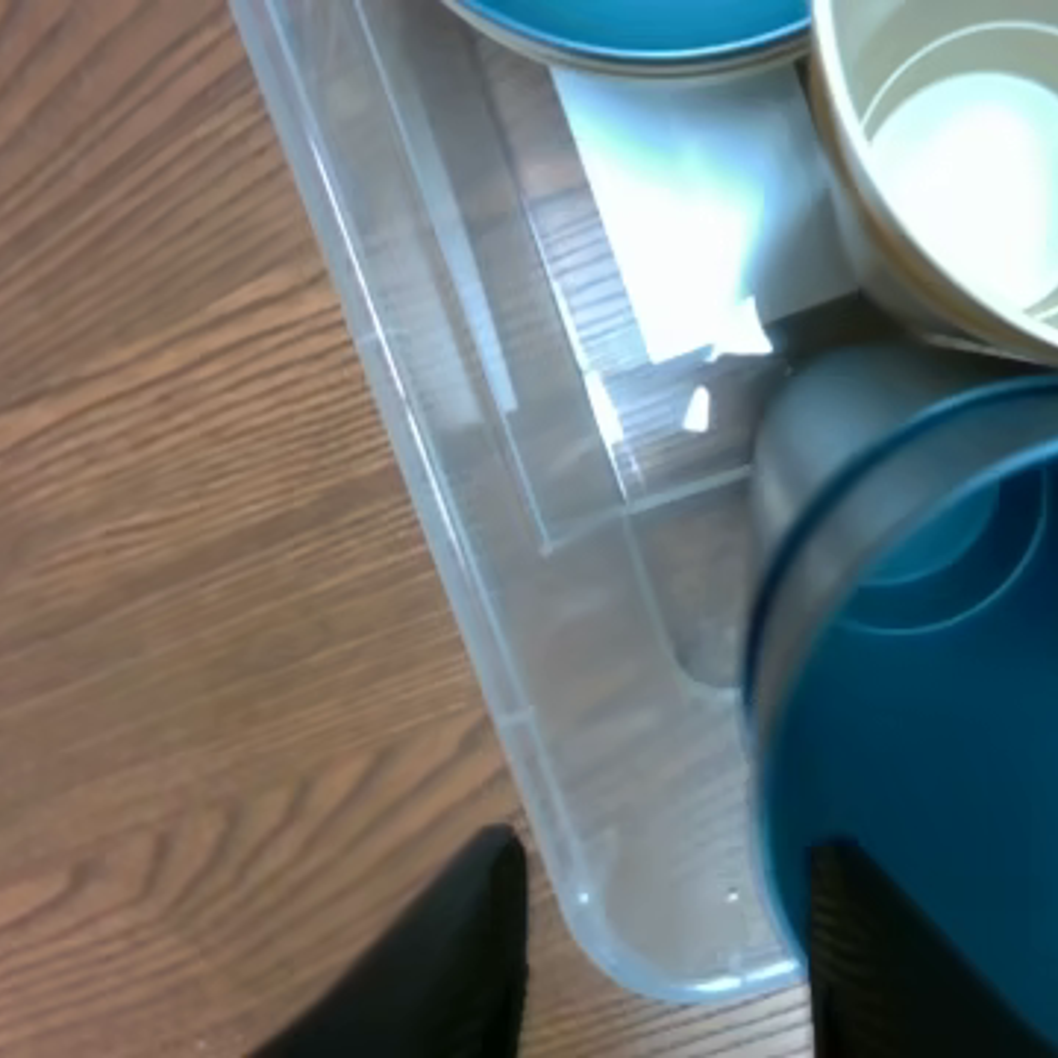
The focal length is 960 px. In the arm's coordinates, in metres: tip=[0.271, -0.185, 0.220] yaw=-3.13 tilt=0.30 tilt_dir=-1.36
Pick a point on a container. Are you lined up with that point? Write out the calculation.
Container: at (568, 421)
Spot straight below the gripper: (711, 522)
Offset right in the image ≈ -0.048 m
Offset up in the image ≈ 0.032 m
Image right, in the arm's axes = (cos(yaw), sin(yaw)) = (cos(-3.13), sin(-3.13)) = (-1.000, -0.012)
Image up, in the arm's axes = (-sin(yaw), cos(yaw)) = (0.012, -1.000)
Move = offset right × image right + offset up × image up = -0.048 × (-1.000, -0.012) + 0.032 × (0.012, -1.000) = (0.048, -0.031) m
Target = tip + move = (0.271, -0.185) + (0.048, -0.031) = (0.319, -0.216) m
Distance to move = √(0.048² + (-0.031)²) = 0.057 m
Lined up (within 0.02 m)? 0.057 ≥ 0.02, so no
